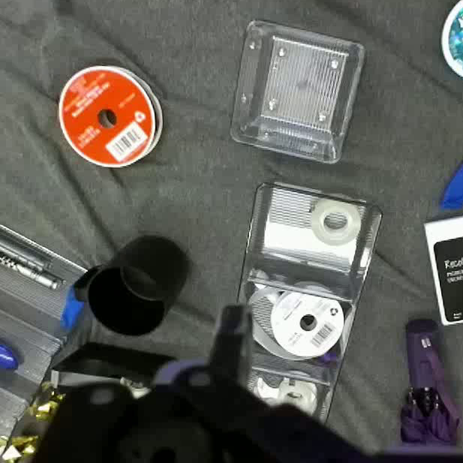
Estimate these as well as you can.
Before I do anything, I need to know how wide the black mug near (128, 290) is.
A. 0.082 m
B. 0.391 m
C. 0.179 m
A
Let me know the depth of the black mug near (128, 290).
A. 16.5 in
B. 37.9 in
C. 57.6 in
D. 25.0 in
D
